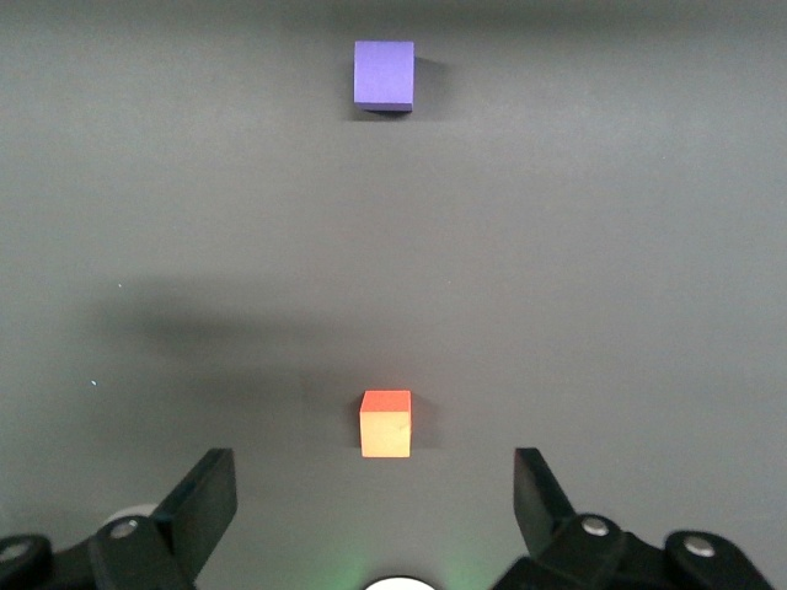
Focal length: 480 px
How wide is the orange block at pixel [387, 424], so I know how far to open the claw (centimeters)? Approx. 6.3 cm.
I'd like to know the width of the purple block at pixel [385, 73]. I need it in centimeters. Approx. 6.4 cm.
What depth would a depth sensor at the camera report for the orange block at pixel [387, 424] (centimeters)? Approx. 57.7 cm.
